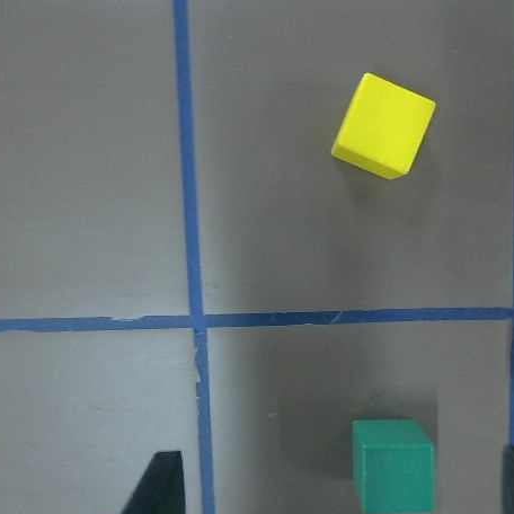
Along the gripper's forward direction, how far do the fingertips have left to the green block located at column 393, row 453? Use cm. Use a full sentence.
Looking down the gripper's axis, the fingertips are behind the green block located at column 393, row 453 by 18.1cm.
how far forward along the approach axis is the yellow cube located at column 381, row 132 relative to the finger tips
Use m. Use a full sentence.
The forward distance from the fingertips along the gripper's axis to the yellow cube located at column 381, row 132 is 0.185m.
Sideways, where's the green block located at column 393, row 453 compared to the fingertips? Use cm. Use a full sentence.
The lateral move that lines the hand up with the green block located at column 393, row 453 is 5.0cm right.
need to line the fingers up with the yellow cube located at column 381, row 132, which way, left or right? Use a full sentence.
Measured against the claw, the yellow cube located at column 381, row 132 lies right.
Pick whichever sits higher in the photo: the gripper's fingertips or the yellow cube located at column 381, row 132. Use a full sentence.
In the photo, the yellow cube located at column 381, row 132 appears higher than the gripper's fingertips.
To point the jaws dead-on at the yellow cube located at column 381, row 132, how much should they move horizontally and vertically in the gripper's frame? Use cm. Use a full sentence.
To line the gripper up with the yellow cube located at column 381, row 132 in its own frame, it should move 3.9cm right and 12.6cm up.
